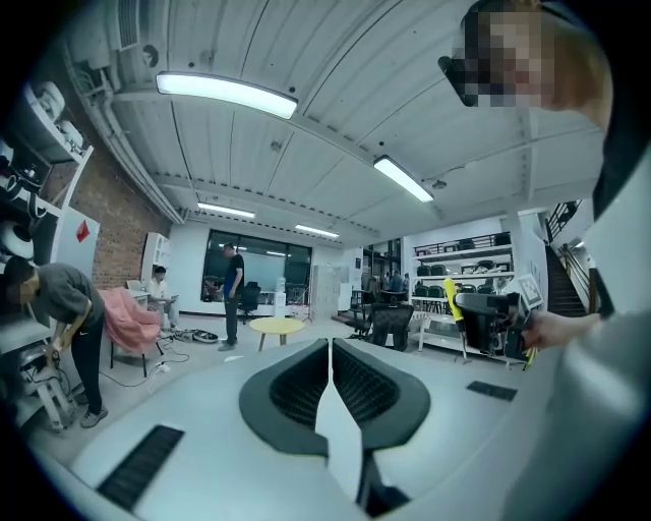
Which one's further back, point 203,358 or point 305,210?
point 305,210
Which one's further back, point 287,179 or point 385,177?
point 287,179
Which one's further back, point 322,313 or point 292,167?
point 322,313
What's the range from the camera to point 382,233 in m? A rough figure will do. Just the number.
4.8
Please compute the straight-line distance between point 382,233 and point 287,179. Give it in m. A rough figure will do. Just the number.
3.4
